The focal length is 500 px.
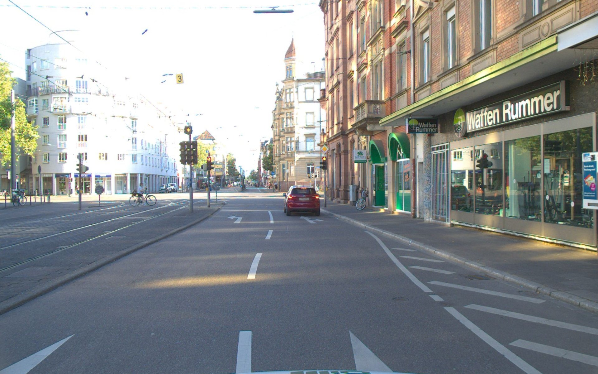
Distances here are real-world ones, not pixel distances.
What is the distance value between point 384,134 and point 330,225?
7.65m

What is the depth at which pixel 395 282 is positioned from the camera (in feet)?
26.2

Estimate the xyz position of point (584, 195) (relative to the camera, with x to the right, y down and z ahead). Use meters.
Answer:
(5.39, 0.22, 9.66)

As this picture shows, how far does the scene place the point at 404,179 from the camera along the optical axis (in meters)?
22.6

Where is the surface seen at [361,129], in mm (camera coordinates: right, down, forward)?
(3140, -2810, 27336)

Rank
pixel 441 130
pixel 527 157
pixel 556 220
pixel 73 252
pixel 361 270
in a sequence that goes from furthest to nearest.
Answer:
pixel 441 130
pixel 527 157
pixel 556 220
pixel 73 252
pixel 361 270

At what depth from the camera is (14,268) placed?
29.7ft

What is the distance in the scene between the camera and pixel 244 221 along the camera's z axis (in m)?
21.3

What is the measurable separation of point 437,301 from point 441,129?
11766 mm

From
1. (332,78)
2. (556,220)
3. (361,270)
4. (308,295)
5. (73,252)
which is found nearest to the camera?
(308,295)

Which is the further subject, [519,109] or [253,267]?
[519,109]

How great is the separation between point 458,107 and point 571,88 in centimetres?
547

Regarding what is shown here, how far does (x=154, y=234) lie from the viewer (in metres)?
14.8

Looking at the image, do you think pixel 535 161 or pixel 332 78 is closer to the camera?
pixel 535 161

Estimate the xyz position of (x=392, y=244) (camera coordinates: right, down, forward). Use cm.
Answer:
(229, 151, 1305)

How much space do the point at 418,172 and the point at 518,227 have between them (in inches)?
327

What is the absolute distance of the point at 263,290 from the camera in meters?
7.39

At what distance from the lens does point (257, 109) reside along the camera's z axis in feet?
167

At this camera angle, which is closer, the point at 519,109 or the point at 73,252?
the point at 73,252

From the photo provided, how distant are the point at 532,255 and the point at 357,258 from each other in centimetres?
356

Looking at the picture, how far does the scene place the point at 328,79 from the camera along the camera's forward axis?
135 ft

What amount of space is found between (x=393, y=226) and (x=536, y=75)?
786 cm

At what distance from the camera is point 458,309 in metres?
6.21
